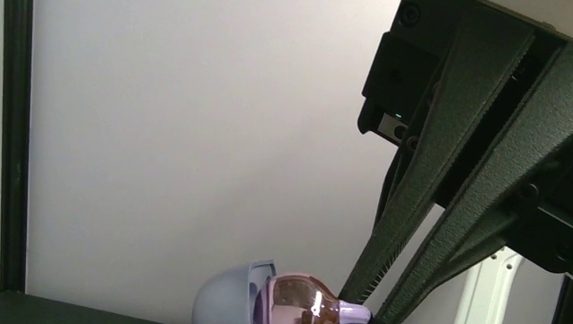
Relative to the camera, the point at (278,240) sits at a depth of 696 millimetres.
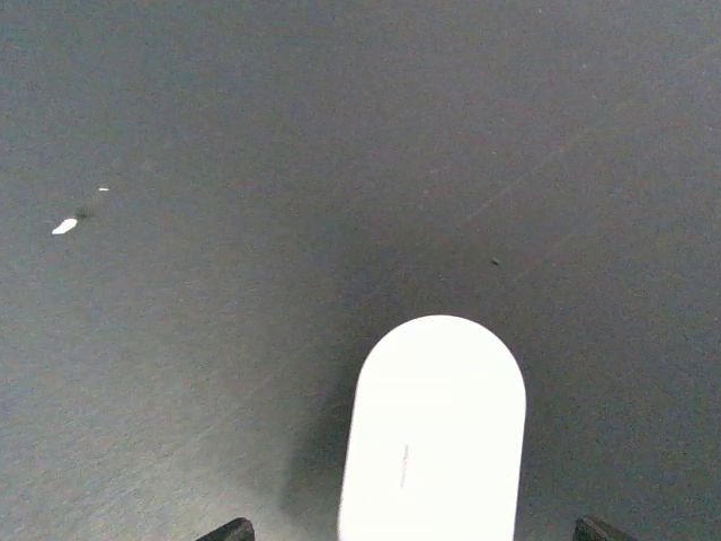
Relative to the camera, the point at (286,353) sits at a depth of 130 millimetres.
